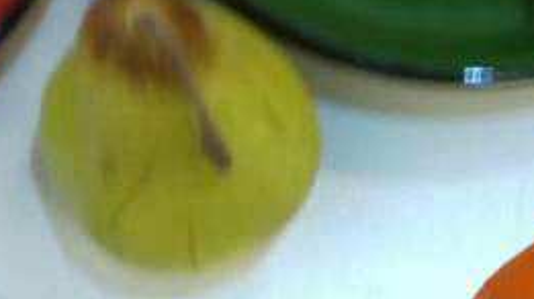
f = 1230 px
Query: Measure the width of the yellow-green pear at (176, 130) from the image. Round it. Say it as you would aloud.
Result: Seven centimetres.
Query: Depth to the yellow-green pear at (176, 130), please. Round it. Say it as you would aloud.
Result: Thirty-one centimetres.
